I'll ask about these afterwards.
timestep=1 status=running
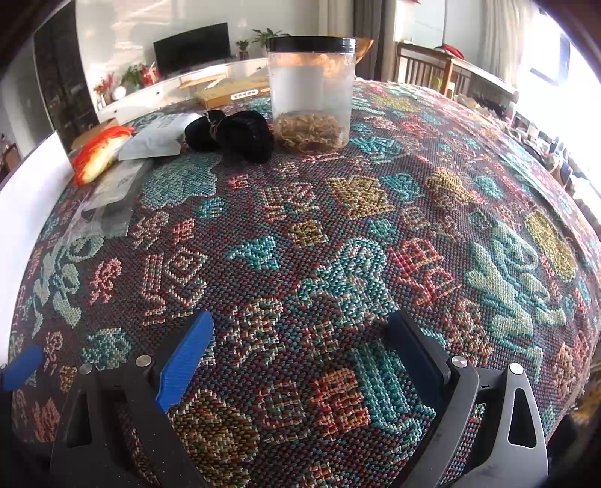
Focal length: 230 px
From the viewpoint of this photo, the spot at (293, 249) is fourteen centimetres away.
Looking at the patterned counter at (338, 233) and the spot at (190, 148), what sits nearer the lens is the patterned counter at (338, 233).
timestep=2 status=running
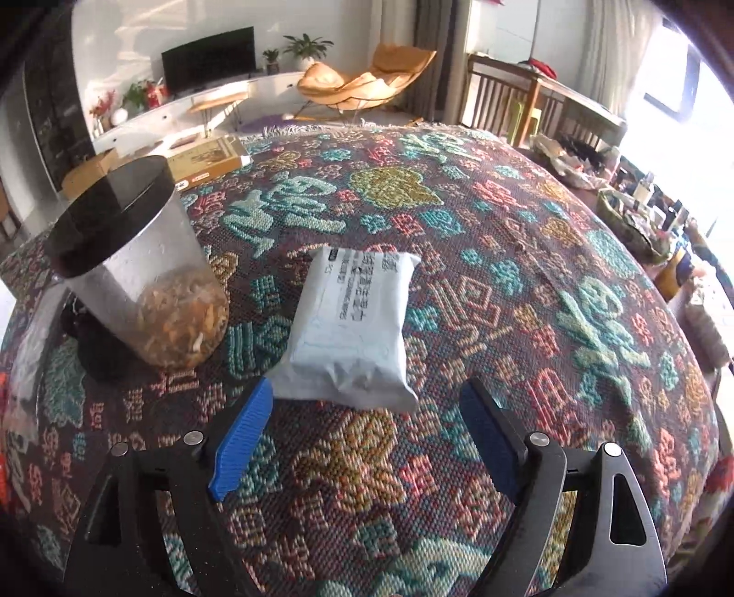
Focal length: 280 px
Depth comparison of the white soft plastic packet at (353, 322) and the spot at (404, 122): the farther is the spot at (404, 122).
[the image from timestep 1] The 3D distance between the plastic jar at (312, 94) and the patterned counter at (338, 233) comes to thirteen centimetres.
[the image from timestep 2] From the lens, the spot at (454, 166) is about thirty-five centimetres away.
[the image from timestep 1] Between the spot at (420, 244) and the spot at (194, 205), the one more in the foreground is the spot at (420, 244).
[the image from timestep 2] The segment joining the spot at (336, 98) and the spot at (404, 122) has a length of seventy-five centimetres.
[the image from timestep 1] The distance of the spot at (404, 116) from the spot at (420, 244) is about twenty-eight centimetres.
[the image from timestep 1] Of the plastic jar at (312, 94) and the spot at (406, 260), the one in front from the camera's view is the spot at (406, 260).
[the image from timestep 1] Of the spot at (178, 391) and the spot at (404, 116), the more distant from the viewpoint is the spot at (404, 116).
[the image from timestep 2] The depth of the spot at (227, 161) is thirty-one centimetres.
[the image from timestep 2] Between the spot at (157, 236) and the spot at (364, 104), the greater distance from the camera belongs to the spot at (364, 104).
